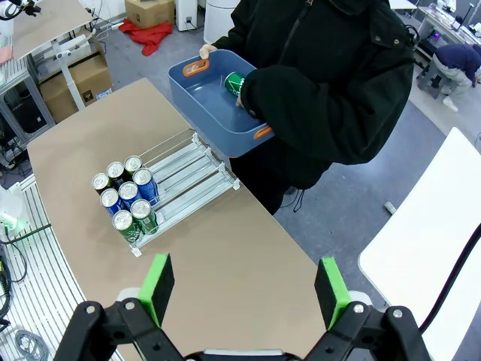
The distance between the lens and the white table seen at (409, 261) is 783 millimetres.
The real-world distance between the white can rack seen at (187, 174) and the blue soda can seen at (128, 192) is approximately 236 millimetres.
